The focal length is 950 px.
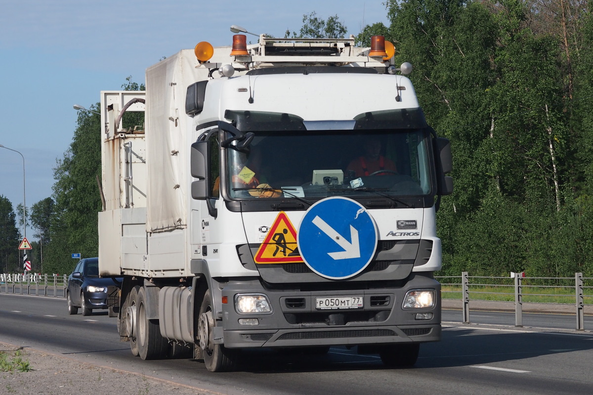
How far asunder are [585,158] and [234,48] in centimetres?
3552

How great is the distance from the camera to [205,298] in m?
10.5

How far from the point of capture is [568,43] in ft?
165

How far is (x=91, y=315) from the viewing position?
28.0 metres

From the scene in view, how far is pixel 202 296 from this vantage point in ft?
35.8

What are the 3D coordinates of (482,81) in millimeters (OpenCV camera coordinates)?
(9640, -6020, 49094)

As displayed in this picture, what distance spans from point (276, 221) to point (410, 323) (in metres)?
1.78

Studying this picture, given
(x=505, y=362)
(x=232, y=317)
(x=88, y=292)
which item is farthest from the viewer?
(x=88, y=292)

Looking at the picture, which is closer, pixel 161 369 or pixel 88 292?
pixel 161 369

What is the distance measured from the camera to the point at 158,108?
1282cm

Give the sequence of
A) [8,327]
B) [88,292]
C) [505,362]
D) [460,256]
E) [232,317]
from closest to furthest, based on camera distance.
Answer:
[232,317] → [505,362] → [8,327] → [88,292] → [460,256]

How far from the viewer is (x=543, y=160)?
47.2 meters

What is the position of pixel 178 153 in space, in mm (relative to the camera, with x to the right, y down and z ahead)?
(-1483, -550, 11891)

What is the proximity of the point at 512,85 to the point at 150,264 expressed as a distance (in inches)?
1455

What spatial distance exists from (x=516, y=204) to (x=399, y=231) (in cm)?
3578

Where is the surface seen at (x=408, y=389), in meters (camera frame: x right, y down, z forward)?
(1.10, 1.89, 9.28)

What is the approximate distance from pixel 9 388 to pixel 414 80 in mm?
44538

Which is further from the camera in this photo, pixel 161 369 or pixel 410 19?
pixel 410 19

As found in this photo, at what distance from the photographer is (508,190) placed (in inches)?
1983

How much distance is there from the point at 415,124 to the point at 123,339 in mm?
6749

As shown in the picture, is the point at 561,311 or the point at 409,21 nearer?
the point at 561,311

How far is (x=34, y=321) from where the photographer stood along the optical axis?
82.9 ft

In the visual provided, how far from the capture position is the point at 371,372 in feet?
35.7
